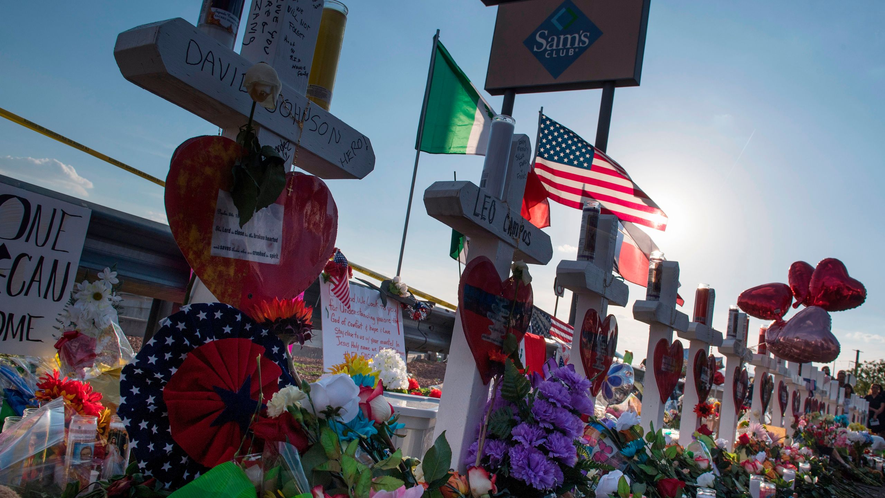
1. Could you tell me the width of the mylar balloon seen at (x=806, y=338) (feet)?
1.3 feet
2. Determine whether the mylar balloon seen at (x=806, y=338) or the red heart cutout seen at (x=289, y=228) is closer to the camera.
the red heart cutout
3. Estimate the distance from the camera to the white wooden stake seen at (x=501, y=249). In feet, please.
5.2 feet
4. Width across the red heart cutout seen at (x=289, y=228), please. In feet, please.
1.1 feet
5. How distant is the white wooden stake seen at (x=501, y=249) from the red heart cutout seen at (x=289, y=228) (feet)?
1.7 feet
